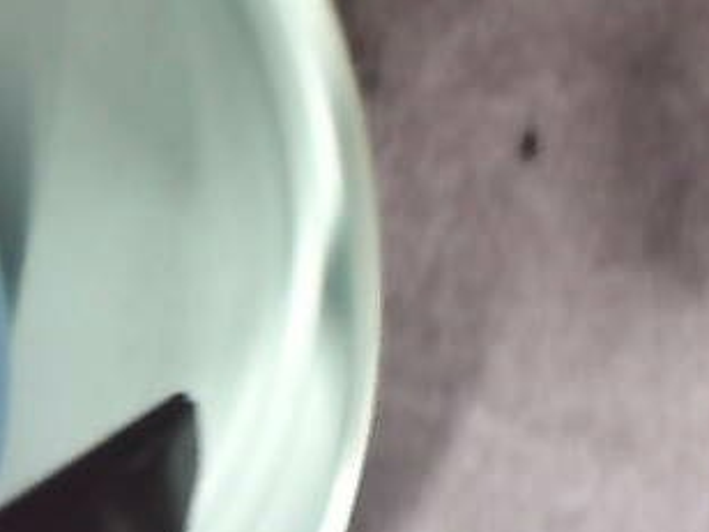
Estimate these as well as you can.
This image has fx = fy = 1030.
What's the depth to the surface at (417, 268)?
about 0.146 m
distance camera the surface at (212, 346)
about 0.154 m
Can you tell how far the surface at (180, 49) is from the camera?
about 0.148 m
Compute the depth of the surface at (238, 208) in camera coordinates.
about 0.150 m
